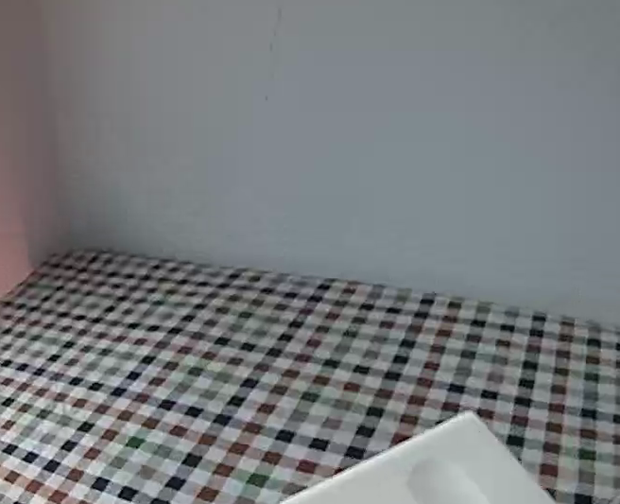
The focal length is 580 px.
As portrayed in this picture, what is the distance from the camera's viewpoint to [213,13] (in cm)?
29.4

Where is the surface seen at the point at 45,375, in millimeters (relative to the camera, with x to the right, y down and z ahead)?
(-144, 58, 285)

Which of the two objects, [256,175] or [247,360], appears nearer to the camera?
[247,360]

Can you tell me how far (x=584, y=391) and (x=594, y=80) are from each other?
0.496 ft

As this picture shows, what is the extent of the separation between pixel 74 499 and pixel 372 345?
6.44 inches

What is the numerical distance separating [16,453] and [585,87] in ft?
1.02

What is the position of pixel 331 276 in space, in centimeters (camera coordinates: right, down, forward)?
(1.2, 1.4, 33.6)

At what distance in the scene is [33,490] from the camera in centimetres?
21.2

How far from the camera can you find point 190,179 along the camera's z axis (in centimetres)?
34.2

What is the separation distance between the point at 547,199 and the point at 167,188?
0.22 meters

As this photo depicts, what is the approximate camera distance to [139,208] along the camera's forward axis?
36.4cm

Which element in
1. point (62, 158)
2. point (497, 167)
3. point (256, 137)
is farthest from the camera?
point (62, 158)

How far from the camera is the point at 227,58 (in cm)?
30.2

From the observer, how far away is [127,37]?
0.32 metres

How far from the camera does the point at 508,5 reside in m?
0.24

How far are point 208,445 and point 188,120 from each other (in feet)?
0.60

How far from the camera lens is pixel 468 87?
0.27 meters

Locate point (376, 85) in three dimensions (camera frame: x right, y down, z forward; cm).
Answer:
(3.0, -8.4, 28.2)

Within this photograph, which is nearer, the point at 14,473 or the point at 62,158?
the point at 14,473

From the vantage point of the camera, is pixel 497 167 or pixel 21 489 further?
pixel 497 167

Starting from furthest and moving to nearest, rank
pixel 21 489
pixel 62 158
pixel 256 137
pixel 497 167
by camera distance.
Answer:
pixel 62 158
pixel 256 137
pixel 497 167
pixel 21 489

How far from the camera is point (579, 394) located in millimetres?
247

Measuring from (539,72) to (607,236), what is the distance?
92 millimetres
